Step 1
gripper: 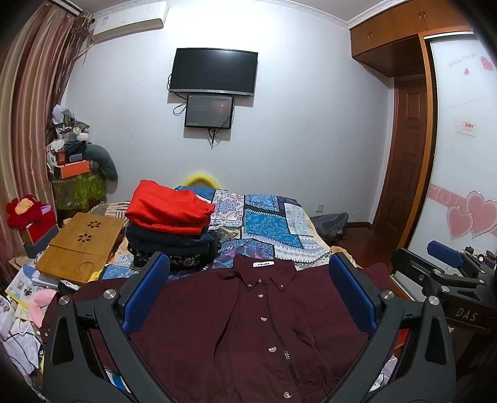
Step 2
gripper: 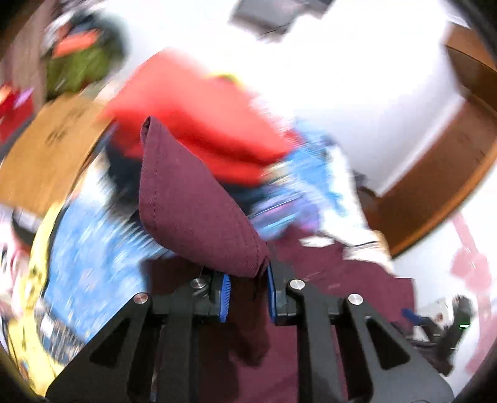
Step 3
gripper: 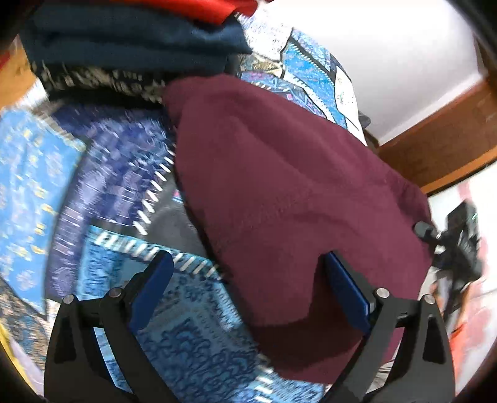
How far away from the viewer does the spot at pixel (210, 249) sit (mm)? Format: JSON {"value_mm": 148}
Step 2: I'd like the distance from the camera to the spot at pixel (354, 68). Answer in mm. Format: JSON {"value_mm": 1022}
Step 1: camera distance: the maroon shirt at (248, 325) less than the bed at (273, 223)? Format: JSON {"value": true}
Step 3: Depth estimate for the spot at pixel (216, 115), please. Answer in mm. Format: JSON {"value_mm": 140}
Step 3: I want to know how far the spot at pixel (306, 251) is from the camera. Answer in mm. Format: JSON {"value_mm": 106}
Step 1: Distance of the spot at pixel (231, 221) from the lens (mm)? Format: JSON {"value_mm": 868}
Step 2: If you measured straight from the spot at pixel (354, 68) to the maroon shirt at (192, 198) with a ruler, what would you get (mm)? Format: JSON {"value_mm": 1612}
